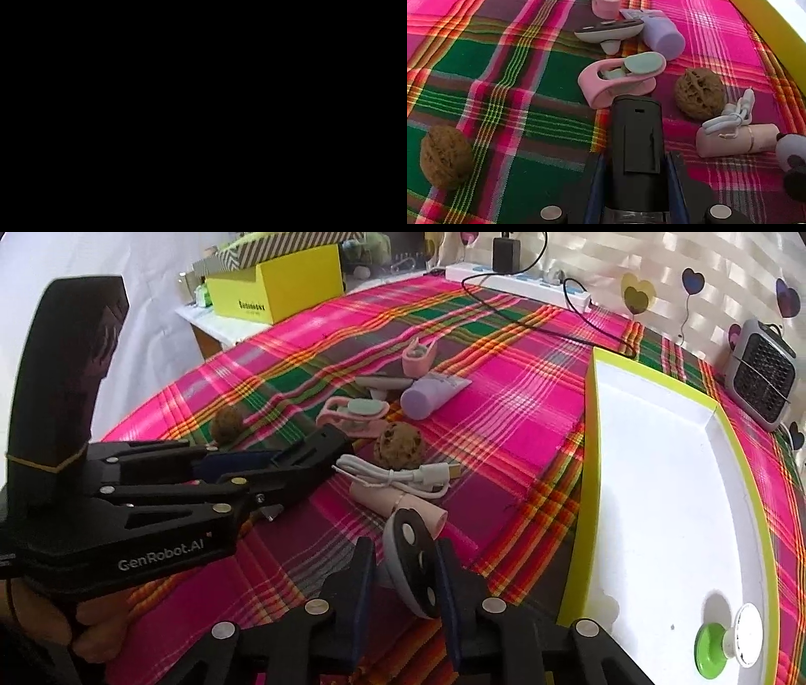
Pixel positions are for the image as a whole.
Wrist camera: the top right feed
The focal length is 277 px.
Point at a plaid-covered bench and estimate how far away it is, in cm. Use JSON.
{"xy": [464, 63], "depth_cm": 15.5}
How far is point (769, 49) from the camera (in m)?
0.234
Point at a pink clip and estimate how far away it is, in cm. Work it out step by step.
Position in the image: (618, 83)
Opposite edges: (582, 91), (666, 62)
Size in pixels = sqrt((666 - 582)^2 + (91 - 62)^2) = 89 px
Real size: about 5.0 cm
Depth = focal length * real size / size in pixels = 277 * 5.0 / 89 = 15.6 cm
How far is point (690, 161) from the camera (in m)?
0.141
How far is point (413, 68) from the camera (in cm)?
14.3
